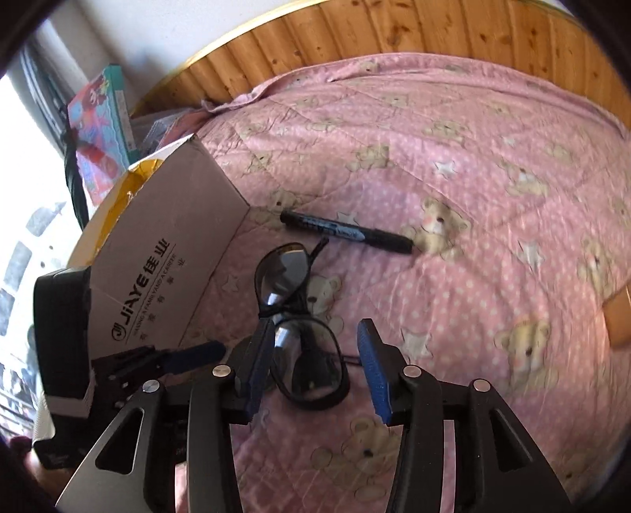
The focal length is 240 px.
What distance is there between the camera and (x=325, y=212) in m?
0.240

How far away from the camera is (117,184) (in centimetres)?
28.9

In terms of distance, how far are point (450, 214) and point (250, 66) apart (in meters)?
0.608

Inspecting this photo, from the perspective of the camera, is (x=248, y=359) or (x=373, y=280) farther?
(x=373, y=280)

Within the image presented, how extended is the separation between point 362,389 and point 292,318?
7.1 cm

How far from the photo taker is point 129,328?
0.531ft

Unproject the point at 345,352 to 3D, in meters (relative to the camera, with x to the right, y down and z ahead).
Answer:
(0.023, 0.065, 0.163)

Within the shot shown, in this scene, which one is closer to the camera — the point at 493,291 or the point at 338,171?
the point at 493,291

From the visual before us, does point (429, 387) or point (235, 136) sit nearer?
point (429, 387)

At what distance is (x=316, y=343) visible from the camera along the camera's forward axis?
16.0cm

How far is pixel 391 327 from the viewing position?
161 mm

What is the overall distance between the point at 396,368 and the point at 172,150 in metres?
0.300

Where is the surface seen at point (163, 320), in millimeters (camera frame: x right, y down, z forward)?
(-142, 56, 196)

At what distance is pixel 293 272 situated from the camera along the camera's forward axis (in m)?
0.190

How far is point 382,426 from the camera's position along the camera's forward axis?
127 millimetres

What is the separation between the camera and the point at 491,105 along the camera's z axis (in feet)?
0.805

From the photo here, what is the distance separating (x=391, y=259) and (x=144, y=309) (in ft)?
0.716

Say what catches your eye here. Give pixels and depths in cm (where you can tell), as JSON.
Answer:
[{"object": "glasses", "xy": [282, 272]}, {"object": "box", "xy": [158, 253], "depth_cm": 18.7}, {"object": "marker", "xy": [347, 233], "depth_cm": 20.6}]
